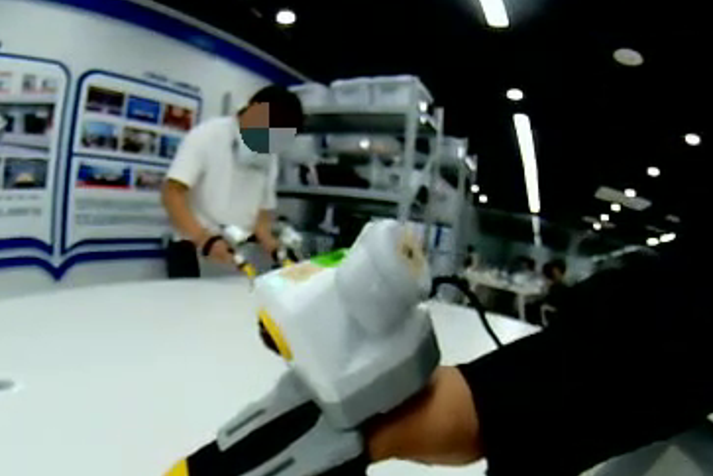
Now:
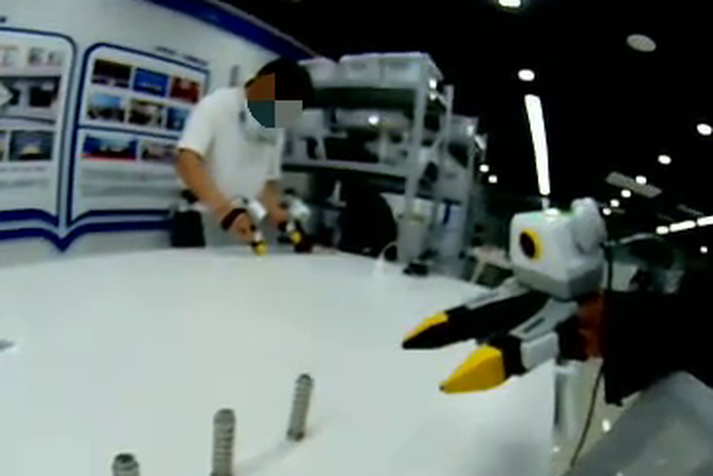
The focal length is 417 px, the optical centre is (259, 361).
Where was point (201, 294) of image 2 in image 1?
[199, 328]
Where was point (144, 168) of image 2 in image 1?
[138, 196]
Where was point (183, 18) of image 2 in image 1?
[176, 45]
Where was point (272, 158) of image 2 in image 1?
[265, 186]
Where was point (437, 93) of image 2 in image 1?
[427, 116]
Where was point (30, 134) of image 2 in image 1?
[24, 162]
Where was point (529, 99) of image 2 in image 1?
[518, 118]
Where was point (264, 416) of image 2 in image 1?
hidden
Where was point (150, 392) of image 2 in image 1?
[154, 436]
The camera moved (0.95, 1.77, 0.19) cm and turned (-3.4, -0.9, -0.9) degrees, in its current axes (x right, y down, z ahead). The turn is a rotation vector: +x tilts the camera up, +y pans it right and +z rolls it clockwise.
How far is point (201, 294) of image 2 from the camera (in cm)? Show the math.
Match in image 1: (199, 328)
Lens distortion: small
Without the rotation = (199, 328) rotated by (3.4, 0.9, 0.9) degrees = (206, 302)
Disparity in y = 302 - 294 = 8 px, too small to triangulate
Estimated depth ≈ 80.9 cm
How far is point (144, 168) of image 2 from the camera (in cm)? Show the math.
Match in image 1: (138, 196)
Lens distortion: too large to triangulate
Estimated depth ≈ 236.8 cm
